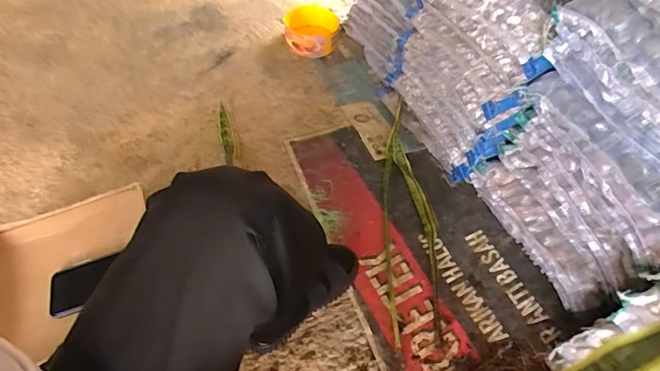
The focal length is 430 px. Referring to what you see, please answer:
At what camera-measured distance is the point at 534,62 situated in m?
0.644

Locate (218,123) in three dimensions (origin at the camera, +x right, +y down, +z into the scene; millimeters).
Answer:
(-257, -146, 1009)

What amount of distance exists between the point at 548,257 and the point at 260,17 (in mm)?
1005

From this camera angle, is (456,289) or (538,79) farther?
(456,289)

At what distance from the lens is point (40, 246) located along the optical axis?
75.1 centimetres

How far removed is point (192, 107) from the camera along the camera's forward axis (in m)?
1.045

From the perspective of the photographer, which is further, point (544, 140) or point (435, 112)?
point (435, 112)

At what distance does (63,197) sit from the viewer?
3.038 feet

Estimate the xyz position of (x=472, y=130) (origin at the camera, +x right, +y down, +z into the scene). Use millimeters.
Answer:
(269, -104, 789)

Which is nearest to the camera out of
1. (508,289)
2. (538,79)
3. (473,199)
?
(538,79)

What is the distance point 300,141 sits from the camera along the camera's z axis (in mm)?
992

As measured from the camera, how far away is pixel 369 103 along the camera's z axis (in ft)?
3.527

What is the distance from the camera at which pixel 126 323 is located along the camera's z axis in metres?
0.345

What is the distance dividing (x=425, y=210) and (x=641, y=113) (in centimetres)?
42.4

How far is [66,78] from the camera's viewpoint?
3.680ft

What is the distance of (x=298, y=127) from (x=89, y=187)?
0.467 m

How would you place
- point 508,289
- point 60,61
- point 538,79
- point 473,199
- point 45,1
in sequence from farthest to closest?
point 45,1
point 60,61
point 473,199
point 508,289
point 538,79

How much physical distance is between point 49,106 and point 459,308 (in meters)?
1.054

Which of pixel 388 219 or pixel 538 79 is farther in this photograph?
pixel 388 219

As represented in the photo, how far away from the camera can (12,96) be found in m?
1.090

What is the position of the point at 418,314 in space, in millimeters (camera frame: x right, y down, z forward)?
(160, 233, 764)

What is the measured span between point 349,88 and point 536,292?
64.9 cm

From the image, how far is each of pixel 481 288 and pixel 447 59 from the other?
0.437 metres
